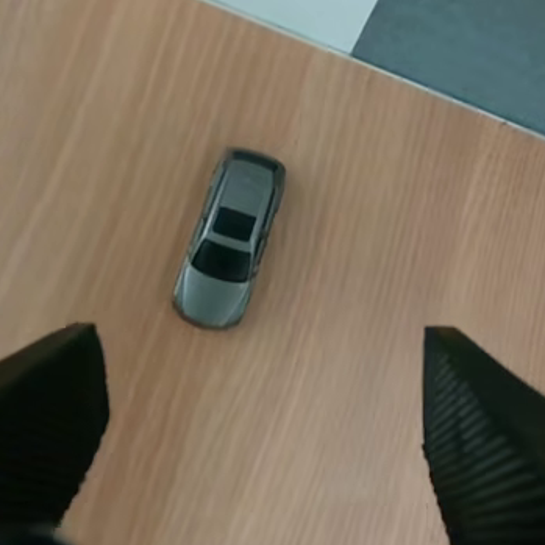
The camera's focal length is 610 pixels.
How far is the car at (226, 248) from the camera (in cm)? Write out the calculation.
Physical size ≈ 6.5 cm
Edges: (201, 325), (259, 153)
Size in the image = √((259 − 201)² + (325 − 153)²) = 182 px
Distance from the camera = focal length × physical size / size in the image = 610 × 6.5 / 182 = 21.8 cm
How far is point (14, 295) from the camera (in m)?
0.210
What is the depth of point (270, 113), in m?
0.250
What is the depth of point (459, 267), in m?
0.258
